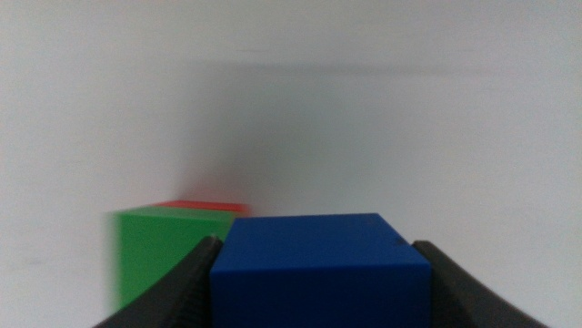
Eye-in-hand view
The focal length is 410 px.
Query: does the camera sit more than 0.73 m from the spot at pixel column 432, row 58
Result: No
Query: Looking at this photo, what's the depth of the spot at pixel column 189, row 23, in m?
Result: 0.291 m
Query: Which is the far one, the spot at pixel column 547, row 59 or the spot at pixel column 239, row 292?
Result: The spot at pixel column 547, row 59
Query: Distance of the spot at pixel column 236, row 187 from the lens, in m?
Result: 0.281 m
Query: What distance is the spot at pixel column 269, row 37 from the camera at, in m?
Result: 0.293 m
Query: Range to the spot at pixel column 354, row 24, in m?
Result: 0.296 m
